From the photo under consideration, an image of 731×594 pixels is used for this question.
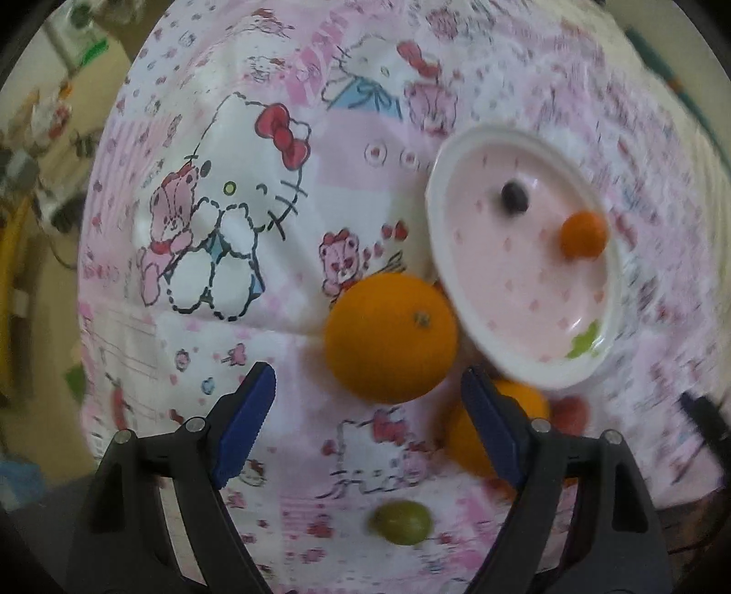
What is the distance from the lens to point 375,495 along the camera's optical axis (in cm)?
13.0

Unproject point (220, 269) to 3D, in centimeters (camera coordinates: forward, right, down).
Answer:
(12.8, -7.4, -1.2)

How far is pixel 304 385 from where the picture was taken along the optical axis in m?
0.13

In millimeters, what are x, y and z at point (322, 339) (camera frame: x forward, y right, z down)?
(142, -23, 23)

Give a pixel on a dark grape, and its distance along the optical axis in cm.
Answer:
(513, 196), 17.4 cm

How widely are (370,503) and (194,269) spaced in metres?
0.16

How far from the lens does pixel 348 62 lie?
0.557ft

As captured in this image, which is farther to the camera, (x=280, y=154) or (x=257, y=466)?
(x=280, y=154)

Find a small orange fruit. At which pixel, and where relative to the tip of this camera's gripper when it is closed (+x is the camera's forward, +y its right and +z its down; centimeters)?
[584,234], offset (3.3, 16.5, -7.9)

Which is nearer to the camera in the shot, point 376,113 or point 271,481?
point 271,481

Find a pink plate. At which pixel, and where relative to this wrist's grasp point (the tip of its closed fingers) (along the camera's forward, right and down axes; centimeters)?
(589, 292), offset (5.4, 18.9, -3.6)

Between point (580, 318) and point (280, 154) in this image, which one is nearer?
point (280, 154)

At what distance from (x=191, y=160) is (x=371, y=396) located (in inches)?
6.38

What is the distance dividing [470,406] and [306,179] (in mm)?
140

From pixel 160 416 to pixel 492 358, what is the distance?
0.18 meters

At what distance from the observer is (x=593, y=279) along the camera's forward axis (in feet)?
0.61

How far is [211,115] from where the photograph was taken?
5.14 inches

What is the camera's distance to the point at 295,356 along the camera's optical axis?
13.6cm

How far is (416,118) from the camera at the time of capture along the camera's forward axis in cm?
17.4

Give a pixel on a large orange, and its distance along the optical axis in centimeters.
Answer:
[391, 338], 10.9 centimeters

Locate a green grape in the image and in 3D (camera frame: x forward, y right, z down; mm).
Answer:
(402, 521), at (115, 19, 124)

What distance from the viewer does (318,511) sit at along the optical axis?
11.9cm
